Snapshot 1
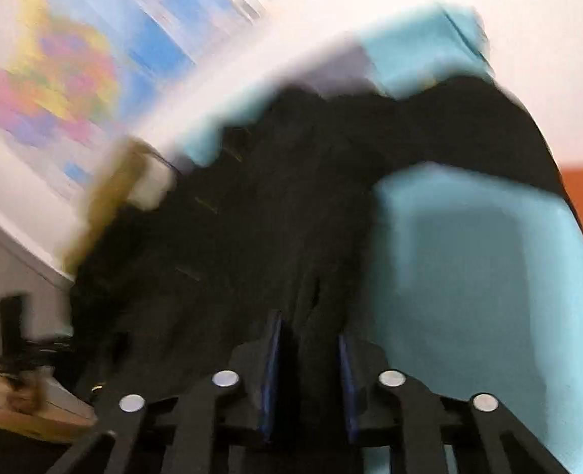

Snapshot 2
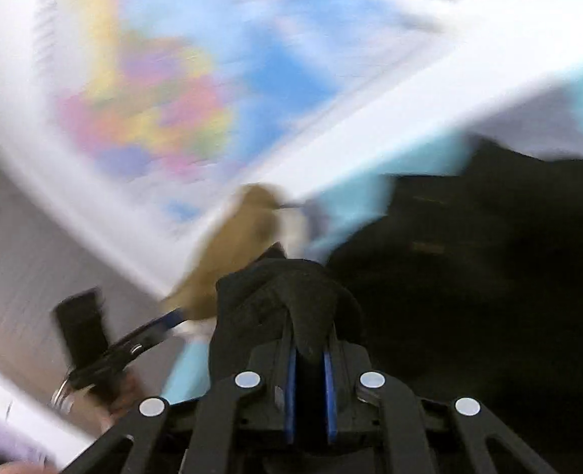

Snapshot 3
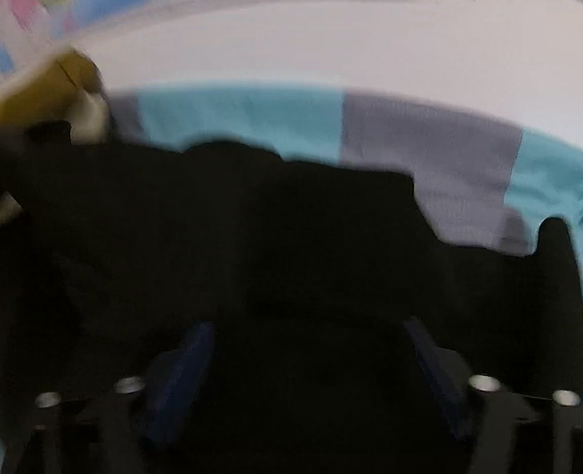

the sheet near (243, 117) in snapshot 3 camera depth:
32.9 centimeters
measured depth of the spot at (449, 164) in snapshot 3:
25.2 centimeters
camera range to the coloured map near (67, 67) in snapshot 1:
49.4 centimeters
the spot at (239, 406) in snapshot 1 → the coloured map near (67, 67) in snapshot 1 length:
78.5 centimeters
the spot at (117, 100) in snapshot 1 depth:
56.8 centimeters
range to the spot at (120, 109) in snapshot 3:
37.5 centimeters
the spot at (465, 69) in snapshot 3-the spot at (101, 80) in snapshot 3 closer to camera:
The spot at (465, 69) in snapshot 3
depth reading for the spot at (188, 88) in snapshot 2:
48.0 centimeters
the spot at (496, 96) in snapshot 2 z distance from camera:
28.9 centimeters
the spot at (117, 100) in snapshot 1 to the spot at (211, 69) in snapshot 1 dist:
25.4 centimeters
